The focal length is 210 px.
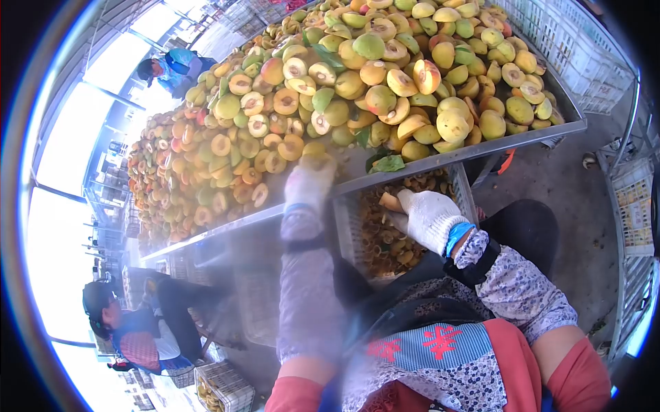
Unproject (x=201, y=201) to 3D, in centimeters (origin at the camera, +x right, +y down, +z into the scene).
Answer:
(-41.6, -2.6, 49.9)

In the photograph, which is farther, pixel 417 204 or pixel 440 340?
pixel 417 204

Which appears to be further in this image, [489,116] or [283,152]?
[283,152]

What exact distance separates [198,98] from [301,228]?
0.57 metres

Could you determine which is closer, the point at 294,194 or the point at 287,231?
the point at 287,231

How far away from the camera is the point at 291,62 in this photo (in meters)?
0.35

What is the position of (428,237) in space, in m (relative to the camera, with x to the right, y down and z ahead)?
(0.114, 0.038, 0.284)

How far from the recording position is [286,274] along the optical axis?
29.5 cm

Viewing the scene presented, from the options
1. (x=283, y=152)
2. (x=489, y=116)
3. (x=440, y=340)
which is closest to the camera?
(x=440, y=340)

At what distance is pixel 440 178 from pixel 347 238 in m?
0.35

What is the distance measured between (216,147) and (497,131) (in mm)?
622

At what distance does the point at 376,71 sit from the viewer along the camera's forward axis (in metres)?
0.32

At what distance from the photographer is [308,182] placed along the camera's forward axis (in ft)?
1.11

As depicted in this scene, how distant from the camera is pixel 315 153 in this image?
17.78 inches

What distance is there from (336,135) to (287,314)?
36.0 cm

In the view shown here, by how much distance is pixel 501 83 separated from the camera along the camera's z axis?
12.77 inches

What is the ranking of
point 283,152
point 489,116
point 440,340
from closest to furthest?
1. point 440,340
2. point 489,116
3. point 283,152

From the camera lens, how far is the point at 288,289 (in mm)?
288

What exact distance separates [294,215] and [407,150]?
9.38 inches

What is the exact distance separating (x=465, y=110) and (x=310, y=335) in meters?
0.44

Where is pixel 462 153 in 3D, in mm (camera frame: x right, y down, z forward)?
(194, -97, 311)

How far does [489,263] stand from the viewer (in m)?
0.23

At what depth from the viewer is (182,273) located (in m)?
1.06
